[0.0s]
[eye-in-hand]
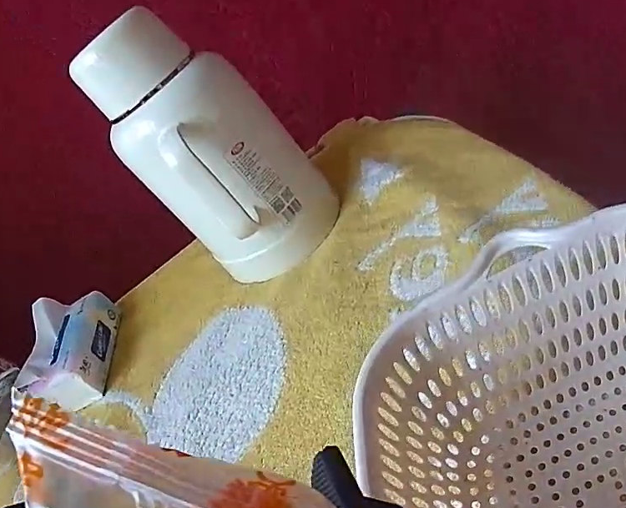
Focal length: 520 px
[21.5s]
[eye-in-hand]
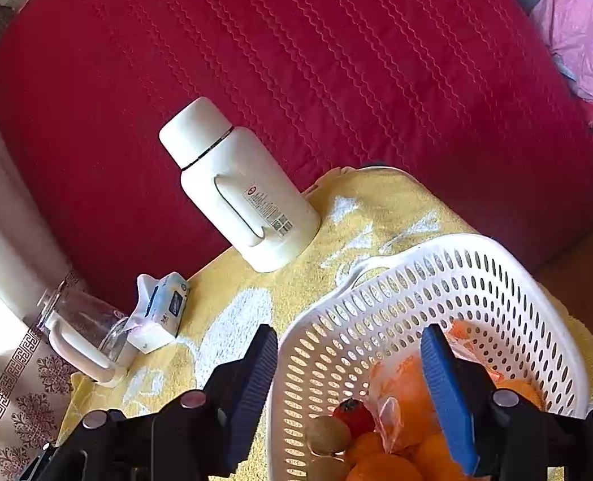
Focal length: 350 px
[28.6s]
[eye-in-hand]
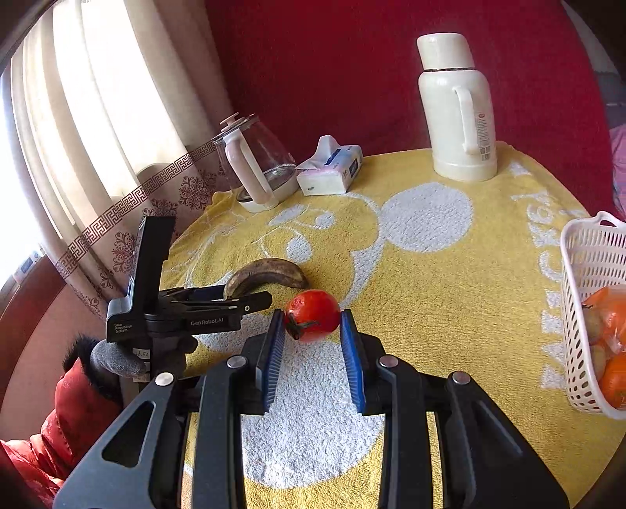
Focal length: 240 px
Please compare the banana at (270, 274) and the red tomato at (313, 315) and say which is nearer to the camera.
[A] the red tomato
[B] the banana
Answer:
A
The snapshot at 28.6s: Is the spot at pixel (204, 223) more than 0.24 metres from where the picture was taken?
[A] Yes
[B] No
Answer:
A
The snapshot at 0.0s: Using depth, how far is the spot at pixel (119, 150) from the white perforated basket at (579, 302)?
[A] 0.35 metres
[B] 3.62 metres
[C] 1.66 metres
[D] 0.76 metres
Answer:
A
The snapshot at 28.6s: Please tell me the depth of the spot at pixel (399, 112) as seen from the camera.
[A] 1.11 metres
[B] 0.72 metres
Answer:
B
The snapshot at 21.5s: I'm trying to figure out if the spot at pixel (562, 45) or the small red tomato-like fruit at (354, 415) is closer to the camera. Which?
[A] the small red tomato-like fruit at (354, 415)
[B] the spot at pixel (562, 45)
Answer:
A
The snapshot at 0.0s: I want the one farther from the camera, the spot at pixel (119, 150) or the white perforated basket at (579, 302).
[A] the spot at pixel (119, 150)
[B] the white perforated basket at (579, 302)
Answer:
A
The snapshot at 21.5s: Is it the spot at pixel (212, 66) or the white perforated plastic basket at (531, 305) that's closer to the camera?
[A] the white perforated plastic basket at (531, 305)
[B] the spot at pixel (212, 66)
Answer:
A
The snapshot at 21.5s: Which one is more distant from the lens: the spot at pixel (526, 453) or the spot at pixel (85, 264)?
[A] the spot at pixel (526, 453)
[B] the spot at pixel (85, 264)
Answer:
B
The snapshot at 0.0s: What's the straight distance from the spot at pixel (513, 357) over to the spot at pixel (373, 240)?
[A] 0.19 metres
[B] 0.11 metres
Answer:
A
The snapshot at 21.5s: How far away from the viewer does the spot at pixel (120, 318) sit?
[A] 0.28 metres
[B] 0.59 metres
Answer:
B
